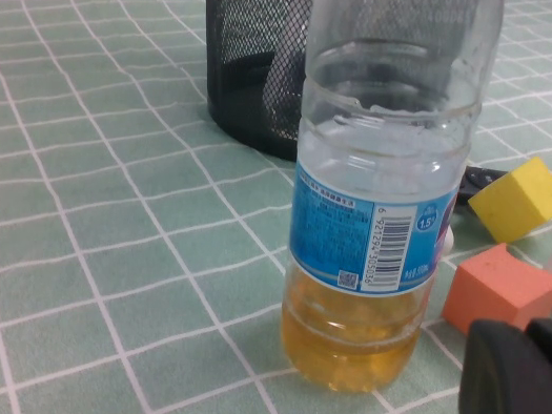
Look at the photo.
1. Going by depth from the camera, is pixel x=4, y=381 the nearer one relative to pixel x=540, y=262?
Yep
2. Quick one: pixel x=412, y=67 or pixel x=46, y=45, which is farther out from the camera?
Pixel x=46, y=45
3. Is pixel x=334, y=206 in front of pixel x=203, y=181, as seen from the camera?
Yep
4. Based on this photo, what's the distance between pixel x=46, y=45 and pixel x=4, y=381? Measure in millimeters.
386 millimeters
